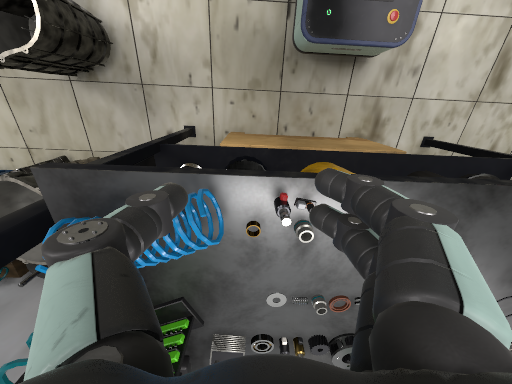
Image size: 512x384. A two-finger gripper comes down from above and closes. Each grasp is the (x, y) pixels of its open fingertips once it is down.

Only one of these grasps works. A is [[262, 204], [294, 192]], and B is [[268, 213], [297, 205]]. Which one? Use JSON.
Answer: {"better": "B", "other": "misses"}

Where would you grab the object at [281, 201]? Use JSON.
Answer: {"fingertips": [[272, 212], [293, 206]]}

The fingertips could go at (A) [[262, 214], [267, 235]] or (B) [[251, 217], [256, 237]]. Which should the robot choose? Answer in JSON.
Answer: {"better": "B", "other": "slips"}

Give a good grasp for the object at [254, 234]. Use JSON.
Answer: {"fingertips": [[241, 227], [265, 227]]}

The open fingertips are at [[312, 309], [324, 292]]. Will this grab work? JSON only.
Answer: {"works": true}

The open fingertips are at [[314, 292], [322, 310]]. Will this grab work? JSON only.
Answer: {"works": true}

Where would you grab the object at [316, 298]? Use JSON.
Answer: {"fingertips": [[308, 303], [328, 298]]}

